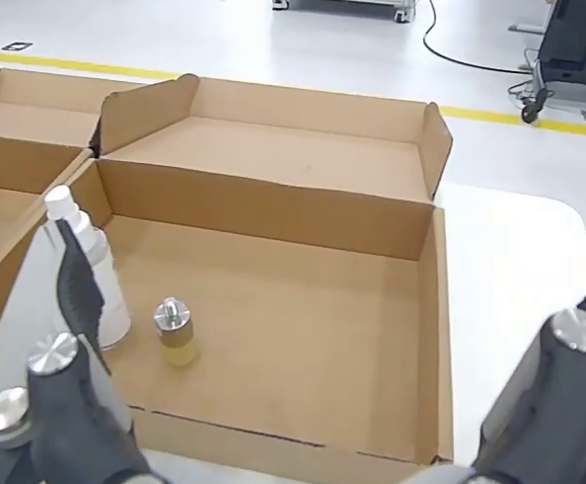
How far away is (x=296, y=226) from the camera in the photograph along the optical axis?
0.448 meters

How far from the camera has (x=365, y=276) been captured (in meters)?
0.430

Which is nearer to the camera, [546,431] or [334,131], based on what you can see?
[546,431]

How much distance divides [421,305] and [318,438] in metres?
0.133

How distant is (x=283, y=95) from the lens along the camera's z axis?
1.986 ft

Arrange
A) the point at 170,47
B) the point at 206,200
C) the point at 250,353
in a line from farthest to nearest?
1. the point at 170,47
2. the point at 206,200
3. the point at 250,353

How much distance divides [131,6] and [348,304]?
2.919 m

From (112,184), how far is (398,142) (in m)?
0.328

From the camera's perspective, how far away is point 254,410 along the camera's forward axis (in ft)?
1.129

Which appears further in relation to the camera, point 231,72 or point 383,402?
point 231,72

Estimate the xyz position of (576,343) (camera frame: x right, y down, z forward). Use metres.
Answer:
(0.049, 0.018, 0.080)

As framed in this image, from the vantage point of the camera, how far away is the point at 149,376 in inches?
14.28

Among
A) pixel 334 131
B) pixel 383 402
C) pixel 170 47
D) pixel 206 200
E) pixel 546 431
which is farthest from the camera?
pixel 170 47

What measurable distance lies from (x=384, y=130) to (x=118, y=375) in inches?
15.79

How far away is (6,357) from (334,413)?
0.907 ft

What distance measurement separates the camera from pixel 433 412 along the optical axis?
0.288m

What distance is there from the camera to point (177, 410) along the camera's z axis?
0.344 m

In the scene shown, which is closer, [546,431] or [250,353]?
[546,431]

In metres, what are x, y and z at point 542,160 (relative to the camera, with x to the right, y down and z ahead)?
(0.894, -0.288, 1.615)

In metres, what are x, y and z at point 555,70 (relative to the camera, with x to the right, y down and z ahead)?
(1.120, -0.729, 1.861)

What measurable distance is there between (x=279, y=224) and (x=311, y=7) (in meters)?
2.685

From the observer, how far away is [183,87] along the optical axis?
1.940 feet

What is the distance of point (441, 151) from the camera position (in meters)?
0.460
